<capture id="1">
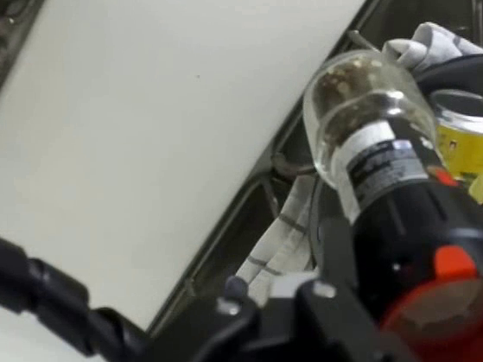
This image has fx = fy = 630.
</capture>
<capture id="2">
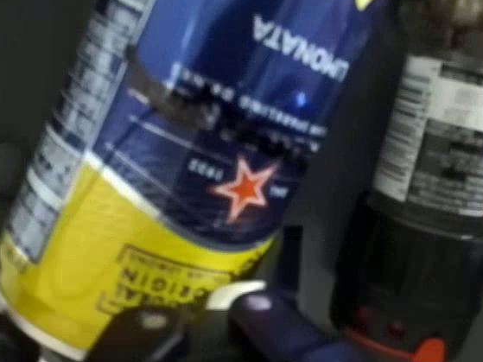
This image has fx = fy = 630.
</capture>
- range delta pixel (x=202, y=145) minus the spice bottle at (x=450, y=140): -1.2 inches.
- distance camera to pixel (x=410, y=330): 6.1 inches.
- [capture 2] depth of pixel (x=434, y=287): 5.9 inches.
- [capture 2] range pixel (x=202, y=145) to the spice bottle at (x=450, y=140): 2.6 inches.
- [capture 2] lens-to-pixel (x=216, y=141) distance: 4.5 inches.
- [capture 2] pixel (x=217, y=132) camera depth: 4.5 inches.
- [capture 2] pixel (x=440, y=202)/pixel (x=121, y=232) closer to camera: Pixel (x=121, y=232).
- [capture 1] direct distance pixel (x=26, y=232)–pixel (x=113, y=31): 6.0 inches.
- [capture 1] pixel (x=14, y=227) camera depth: 17.5 inches.
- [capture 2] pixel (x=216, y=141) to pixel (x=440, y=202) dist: 2.5 inches.
